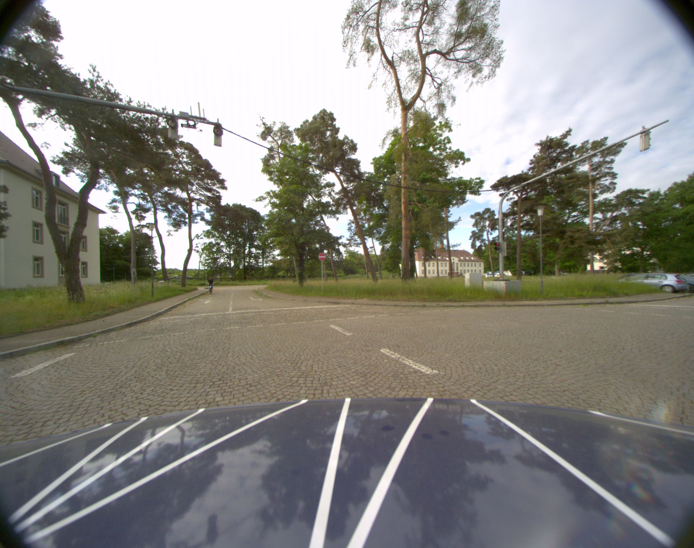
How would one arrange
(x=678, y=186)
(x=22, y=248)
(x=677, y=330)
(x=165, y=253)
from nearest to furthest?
(x=677, y=330)
(x=22, y=248)
(x=165, y=253)
(x=678, y=186)

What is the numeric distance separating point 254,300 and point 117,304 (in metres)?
7.64

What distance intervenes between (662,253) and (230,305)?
89717mm

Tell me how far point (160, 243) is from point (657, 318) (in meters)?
48.0

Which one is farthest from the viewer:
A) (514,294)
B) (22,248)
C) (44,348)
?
(22,248)

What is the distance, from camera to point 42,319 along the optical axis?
9075 mm

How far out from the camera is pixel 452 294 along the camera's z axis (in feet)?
47.9

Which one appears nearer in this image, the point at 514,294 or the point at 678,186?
the point at 514,294

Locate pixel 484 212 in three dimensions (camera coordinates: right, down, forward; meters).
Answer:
(40.42, -18.97, 72.19)

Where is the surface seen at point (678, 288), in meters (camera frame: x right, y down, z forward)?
(23.29, 0.85, 17.19)

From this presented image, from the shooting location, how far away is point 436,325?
27.4ft

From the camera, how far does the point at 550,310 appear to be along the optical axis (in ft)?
37.6

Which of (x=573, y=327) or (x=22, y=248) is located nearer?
(x=573, y=327)

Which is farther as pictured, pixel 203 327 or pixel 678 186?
pixel 678 186

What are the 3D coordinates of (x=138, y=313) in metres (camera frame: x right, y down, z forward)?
(-10.28, 1.81, 11.91)

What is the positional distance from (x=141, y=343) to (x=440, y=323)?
9233 millimetres

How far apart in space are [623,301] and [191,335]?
70.7 ft

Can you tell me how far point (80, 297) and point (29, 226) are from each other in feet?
75.3

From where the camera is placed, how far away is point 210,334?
7316mm

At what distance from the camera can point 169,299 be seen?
19.4 metres

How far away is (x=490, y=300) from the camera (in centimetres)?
1386

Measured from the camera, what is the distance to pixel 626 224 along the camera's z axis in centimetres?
5126

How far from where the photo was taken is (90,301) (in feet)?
39.3
